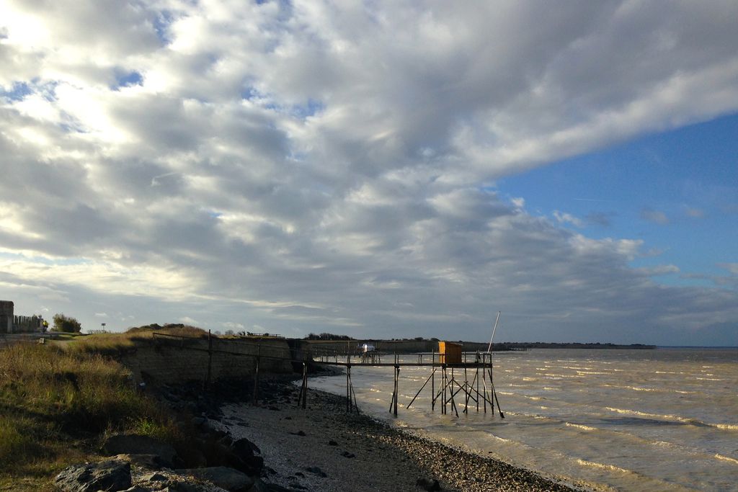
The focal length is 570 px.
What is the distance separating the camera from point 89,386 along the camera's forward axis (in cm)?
1315

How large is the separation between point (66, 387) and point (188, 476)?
19.1ft

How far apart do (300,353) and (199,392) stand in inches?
1242

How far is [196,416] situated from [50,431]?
882 cm

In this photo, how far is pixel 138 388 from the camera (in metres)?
16.5

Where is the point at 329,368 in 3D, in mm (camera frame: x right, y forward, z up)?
(-4846, 69875, -15116)

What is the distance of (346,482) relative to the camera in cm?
1461

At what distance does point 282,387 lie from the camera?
40.1 metres

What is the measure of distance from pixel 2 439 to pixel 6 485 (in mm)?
1818

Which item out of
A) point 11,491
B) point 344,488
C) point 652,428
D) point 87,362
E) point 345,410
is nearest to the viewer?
point 11,491

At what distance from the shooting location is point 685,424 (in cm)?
2764

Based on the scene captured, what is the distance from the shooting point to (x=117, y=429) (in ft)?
37.1

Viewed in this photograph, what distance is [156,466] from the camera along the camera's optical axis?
9.14 metres

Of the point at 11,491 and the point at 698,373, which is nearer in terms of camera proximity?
the point at 11,491

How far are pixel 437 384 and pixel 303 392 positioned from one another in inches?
910

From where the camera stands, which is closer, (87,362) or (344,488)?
(344,488)

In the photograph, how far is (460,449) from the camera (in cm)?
2098

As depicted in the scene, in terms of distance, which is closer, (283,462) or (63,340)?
(283,462)

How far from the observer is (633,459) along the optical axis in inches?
786

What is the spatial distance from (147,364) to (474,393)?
79.2 ft

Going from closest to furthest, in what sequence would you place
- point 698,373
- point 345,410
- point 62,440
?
point 62,440
point 345,410
point 698,373

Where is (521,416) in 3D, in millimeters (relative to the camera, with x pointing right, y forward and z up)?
(8167, 30344, -9113)

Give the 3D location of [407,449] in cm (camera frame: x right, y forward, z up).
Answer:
(139, 2039, -732)
